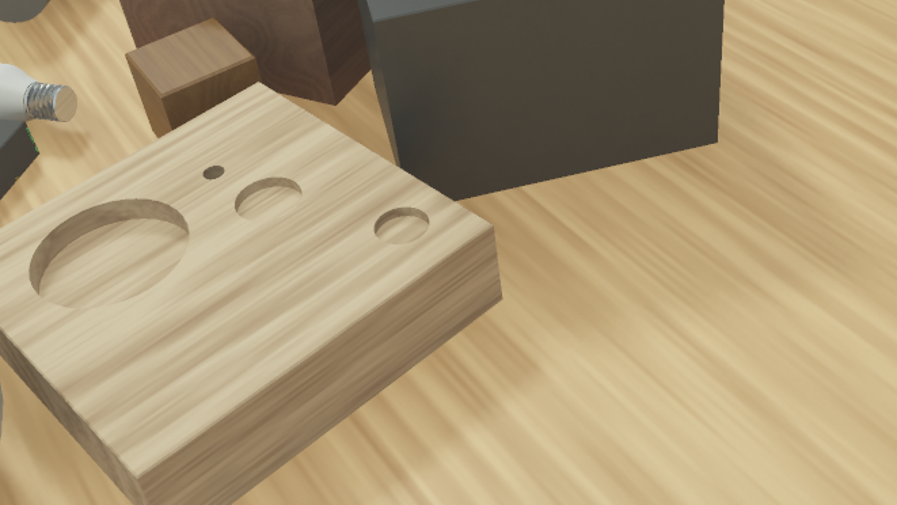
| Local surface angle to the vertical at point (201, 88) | 1 degree |
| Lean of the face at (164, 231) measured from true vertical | 90 degrees |
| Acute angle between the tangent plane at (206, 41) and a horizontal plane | 0 degrees |
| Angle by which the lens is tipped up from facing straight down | 48 degrees |
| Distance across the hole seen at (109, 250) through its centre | 0.05 m |
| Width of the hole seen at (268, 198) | 0.02 m |
